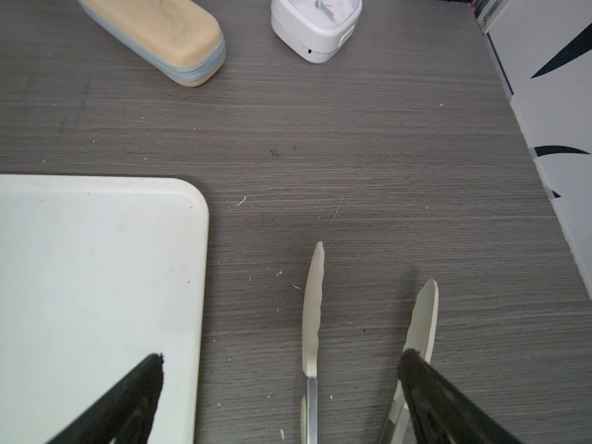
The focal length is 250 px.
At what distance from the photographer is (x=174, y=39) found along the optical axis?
230mm

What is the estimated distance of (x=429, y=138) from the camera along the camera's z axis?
289 millimetres

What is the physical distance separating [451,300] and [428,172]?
12.3 centimetres

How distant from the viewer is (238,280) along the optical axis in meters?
0.21

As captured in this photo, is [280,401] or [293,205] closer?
[280,401]

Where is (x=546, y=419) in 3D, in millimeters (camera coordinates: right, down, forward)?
(198, 147, 206)

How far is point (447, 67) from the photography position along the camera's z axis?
0.33 meters

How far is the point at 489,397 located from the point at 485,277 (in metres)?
0.09

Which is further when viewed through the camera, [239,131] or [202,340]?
[239,131]

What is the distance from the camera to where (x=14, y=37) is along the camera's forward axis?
260 mm

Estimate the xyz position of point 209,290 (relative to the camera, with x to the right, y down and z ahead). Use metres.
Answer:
(-0.072, 0.053, 0.201)

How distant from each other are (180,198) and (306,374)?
173 millimetres

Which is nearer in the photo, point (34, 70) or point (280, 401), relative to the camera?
point (280, 401)

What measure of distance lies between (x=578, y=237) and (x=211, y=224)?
0.43m

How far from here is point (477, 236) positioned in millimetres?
255

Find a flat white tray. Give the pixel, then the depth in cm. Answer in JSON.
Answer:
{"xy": [59, 269], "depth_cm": 18.8}

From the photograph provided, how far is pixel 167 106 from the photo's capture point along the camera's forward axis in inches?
10.07

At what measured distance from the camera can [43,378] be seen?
6.45 inches
